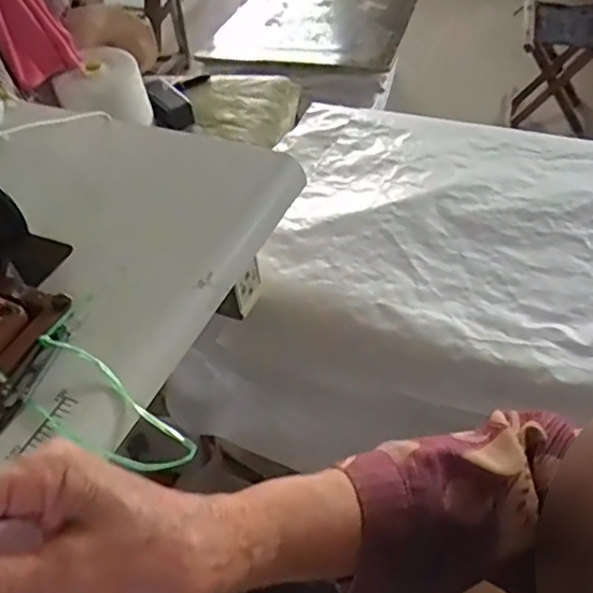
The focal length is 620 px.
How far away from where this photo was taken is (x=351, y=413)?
730 millimetres

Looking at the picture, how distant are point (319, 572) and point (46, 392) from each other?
26.4 cm

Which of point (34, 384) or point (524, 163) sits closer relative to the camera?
point (34, 384)

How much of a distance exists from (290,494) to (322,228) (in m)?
0.600

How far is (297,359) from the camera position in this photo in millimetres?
754

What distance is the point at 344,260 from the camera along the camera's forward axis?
0.812 metres

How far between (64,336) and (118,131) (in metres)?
0.314

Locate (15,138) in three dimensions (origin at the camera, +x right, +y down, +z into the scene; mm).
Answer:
(-315, -178, 704)

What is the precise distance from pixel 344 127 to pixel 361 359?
53.5 cm

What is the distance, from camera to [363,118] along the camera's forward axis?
1.103 meters

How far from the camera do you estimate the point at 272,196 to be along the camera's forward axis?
0.703 metres

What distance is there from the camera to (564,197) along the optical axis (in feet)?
2.709

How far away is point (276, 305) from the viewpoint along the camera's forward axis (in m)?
0.784

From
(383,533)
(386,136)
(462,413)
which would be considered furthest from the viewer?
(386,136)

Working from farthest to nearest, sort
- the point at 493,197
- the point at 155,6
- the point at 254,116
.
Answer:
the point at 155,6
the point at 254,116
the point at 493,197

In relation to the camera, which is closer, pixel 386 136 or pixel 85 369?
pixel 85 369

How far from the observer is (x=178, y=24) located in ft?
7.424

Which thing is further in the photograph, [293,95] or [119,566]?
[293,95]

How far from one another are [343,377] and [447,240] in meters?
0.234

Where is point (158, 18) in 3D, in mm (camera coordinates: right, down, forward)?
(-535, -1081, 2418)

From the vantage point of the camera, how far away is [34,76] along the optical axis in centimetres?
110.7

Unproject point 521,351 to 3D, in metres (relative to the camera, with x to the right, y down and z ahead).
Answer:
(0.246, 0.060, 0.672)

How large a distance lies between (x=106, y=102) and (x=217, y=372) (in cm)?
60.6
